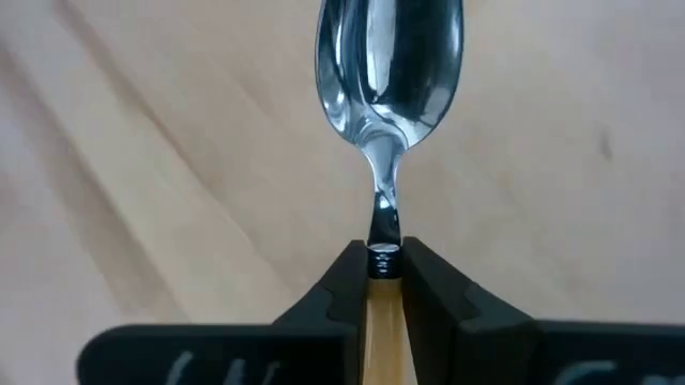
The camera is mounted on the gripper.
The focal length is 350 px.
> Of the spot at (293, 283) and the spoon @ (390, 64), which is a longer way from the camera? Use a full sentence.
Measured from the camera, the farther of the spot at (293, 283) and the spoon @ (390, 64) is the spot at (293, 283).
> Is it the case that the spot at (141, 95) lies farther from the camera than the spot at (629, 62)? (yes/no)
yes
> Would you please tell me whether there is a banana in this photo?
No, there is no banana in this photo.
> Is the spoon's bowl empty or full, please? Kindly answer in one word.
Empty
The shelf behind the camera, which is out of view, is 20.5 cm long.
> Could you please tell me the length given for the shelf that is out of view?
The shelf's length is given as 20.5 cm.
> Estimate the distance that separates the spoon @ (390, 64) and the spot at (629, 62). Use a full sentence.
A straight line from the spoon @ (390, 64) to the spot at (629, 62) would be 12.6 cm long.
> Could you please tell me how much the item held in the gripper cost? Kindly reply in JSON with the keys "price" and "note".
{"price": null, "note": "The price can't be told from the photo."}
